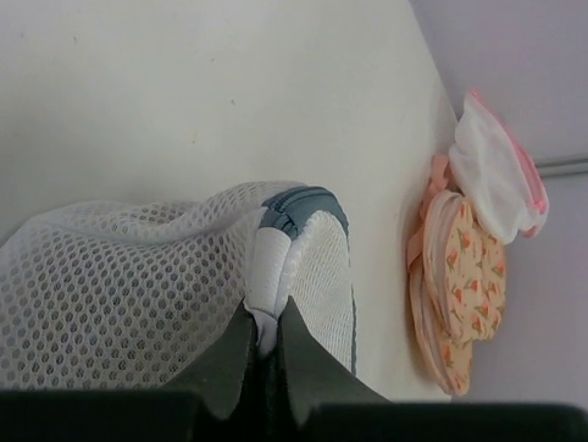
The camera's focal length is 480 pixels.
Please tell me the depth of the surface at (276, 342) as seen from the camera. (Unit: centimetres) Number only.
10.8
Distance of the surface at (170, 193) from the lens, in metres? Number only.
0.271
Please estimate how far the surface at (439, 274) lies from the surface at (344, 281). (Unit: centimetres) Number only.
36.0
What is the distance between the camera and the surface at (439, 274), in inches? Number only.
20.6
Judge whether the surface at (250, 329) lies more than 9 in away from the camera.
No.
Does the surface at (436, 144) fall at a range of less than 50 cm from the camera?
No.
